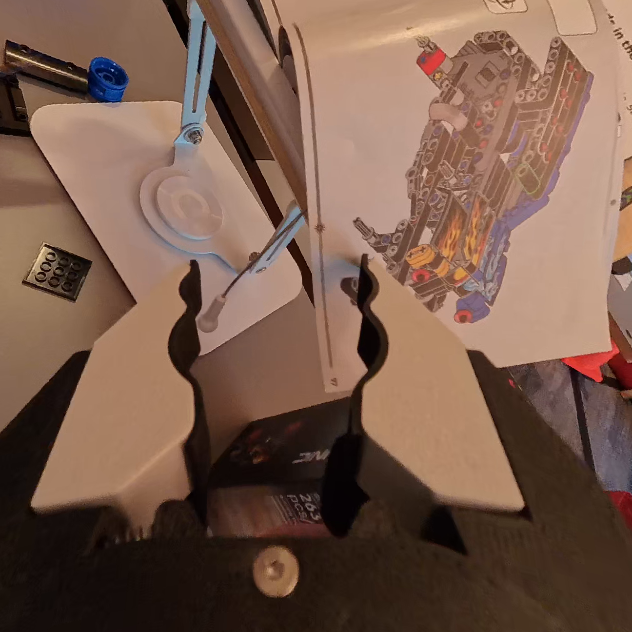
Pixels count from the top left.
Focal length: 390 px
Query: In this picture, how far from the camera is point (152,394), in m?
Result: Around 0.077 meters.
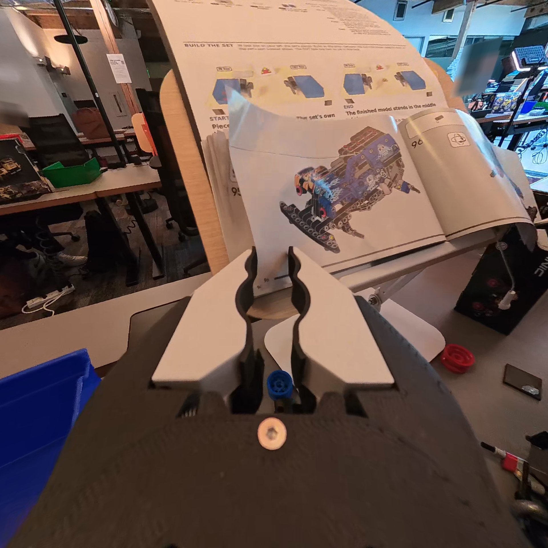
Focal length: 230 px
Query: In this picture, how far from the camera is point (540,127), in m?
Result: Around 2.499 meters.
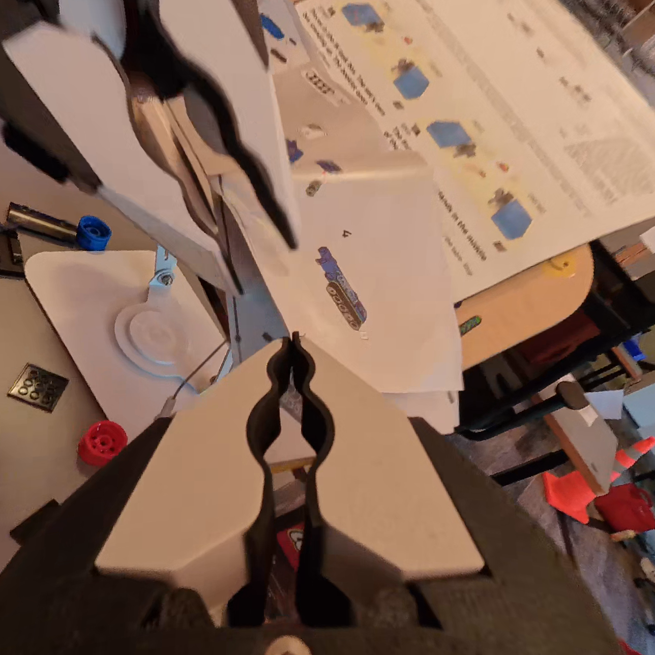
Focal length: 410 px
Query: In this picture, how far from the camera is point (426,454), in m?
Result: Around 0.084 meters.
